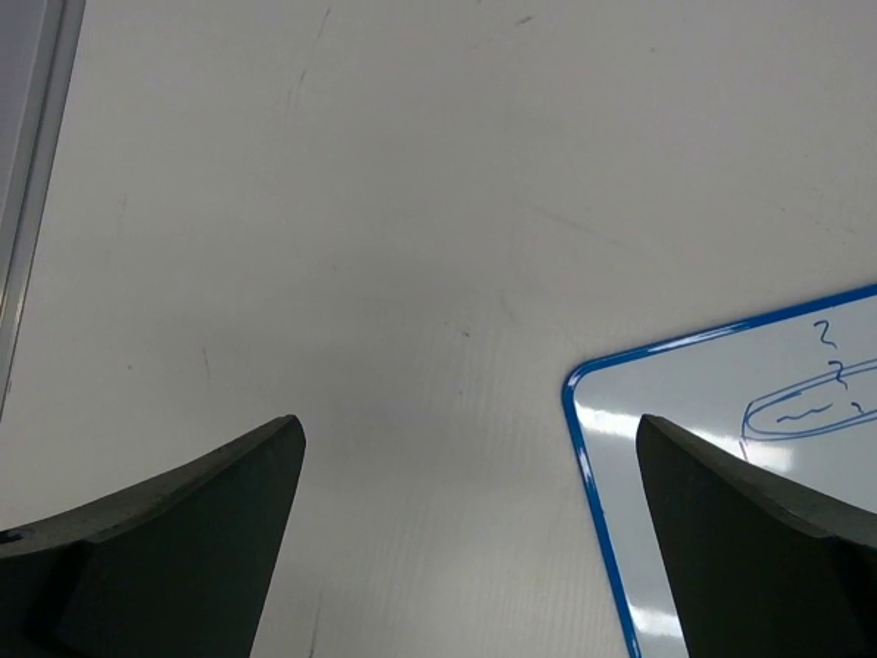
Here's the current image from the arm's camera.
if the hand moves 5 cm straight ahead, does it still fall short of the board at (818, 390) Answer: Yes.
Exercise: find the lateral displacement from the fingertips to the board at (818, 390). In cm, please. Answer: 19 cm right.
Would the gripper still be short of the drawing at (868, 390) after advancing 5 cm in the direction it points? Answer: Yes.
